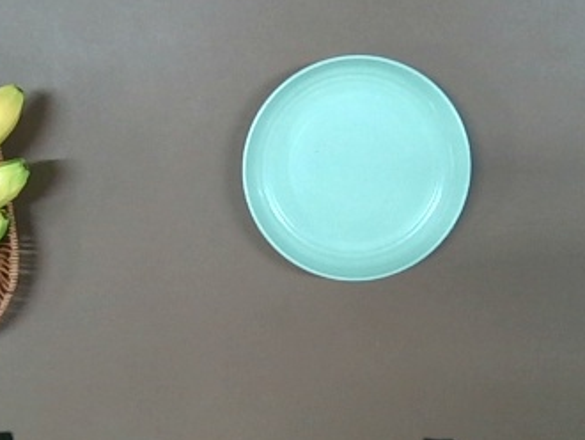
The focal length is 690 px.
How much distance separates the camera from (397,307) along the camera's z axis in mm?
655

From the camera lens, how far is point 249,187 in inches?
24.02

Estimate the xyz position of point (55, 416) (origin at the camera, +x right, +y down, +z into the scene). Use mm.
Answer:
(-237, 196, 676)

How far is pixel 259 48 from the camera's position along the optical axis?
0.608m

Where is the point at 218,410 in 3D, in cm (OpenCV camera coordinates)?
(-7.3, 18.8, 67.5)

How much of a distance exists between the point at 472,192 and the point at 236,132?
0.727ft

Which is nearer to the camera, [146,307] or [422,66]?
[422,66]

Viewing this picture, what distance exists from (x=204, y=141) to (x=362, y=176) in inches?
5.77

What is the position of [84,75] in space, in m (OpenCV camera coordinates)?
(-0.188, -0.130, 0.611)

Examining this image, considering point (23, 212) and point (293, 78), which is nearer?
point (293, 78)

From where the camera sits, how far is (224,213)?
0.637m

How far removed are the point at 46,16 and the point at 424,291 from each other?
426 millimetres

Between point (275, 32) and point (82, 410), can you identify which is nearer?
point (275, 32)

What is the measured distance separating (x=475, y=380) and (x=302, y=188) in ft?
0.825

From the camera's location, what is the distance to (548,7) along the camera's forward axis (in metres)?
0.603

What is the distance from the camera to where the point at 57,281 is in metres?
0.648

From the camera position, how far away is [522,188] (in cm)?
63.3

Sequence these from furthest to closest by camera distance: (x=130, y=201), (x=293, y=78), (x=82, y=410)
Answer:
(x=82, y=410), (x=130, y=201), (x=293, y=78)

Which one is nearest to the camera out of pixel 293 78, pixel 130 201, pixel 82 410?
pixel 293 78

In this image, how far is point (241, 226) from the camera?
63.9 cm

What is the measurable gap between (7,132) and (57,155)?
2.35 inches

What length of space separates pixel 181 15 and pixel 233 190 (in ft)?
0.534

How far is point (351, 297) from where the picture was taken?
2.141 feet
